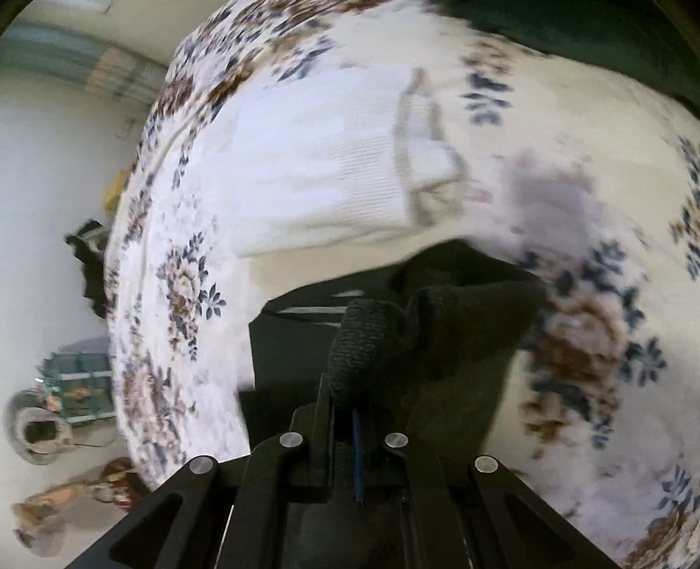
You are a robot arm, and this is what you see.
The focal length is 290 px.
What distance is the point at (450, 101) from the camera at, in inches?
about 9.1 inches
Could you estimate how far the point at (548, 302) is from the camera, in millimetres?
about 192 millimetres
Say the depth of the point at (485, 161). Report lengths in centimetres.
about 21.5 centimetres
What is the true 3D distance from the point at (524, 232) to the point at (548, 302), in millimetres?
about 59 millimetres
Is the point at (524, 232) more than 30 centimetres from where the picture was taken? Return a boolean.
false
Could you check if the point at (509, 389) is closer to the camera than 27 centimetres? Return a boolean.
true
